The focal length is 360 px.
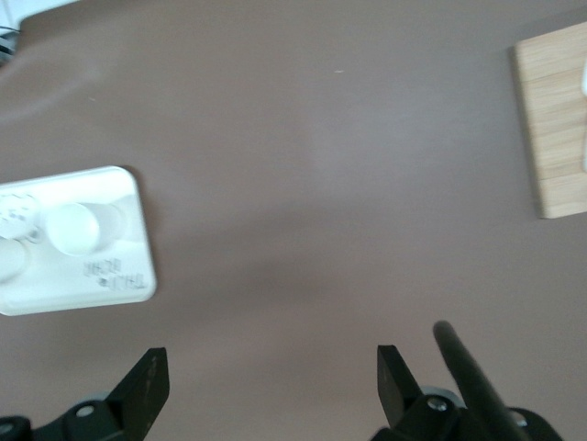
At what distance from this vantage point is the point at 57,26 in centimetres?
54.3

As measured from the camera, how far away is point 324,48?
1.640ft

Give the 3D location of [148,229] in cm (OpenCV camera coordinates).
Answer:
(-23.8, 1.2, 57.2)

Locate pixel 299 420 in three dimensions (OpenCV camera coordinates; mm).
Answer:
(6, 328, 584)

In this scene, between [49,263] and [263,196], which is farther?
[49,263]

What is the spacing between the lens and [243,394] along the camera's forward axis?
59.1 centimetres

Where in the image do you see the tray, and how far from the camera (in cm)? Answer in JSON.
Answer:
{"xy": [128, 201], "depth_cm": 56.5}

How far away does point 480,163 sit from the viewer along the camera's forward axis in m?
0.494

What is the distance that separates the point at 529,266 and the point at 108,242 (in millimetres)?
632

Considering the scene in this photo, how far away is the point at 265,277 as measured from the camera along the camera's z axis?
0.558 metres

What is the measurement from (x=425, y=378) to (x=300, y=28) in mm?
553

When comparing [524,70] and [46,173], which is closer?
[524,70]

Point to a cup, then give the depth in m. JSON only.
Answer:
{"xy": [77, 228], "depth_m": 0.517}

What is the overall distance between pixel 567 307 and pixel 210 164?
564mm

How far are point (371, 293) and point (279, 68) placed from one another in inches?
14.14

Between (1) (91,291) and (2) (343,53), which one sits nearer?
(2) (343,53)

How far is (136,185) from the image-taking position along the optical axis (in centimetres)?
56.1

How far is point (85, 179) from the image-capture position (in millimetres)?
570

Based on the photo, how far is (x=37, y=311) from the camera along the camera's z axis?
0.620 meters
